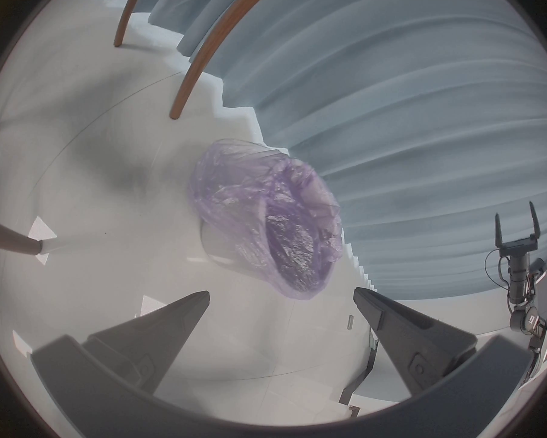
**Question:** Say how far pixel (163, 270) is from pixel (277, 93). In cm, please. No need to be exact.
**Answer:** Approx. 60cm.

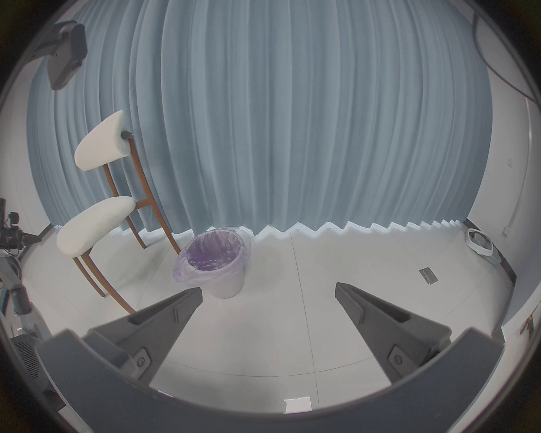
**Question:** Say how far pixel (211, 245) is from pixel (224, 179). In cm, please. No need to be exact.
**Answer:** Approx. 36cm.

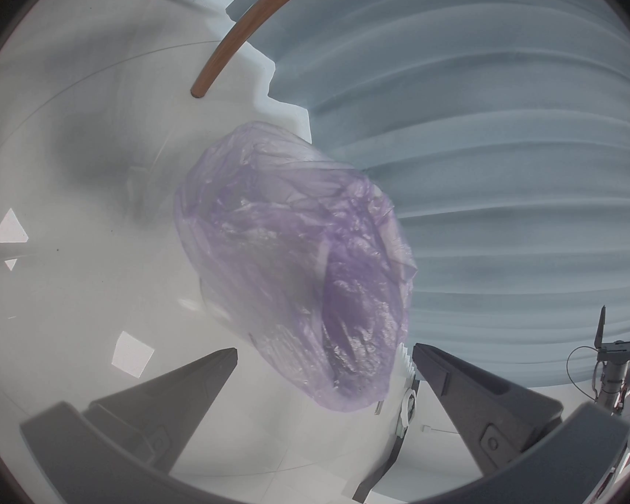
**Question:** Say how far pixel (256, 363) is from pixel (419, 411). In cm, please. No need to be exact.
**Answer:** Approx. 254cm.

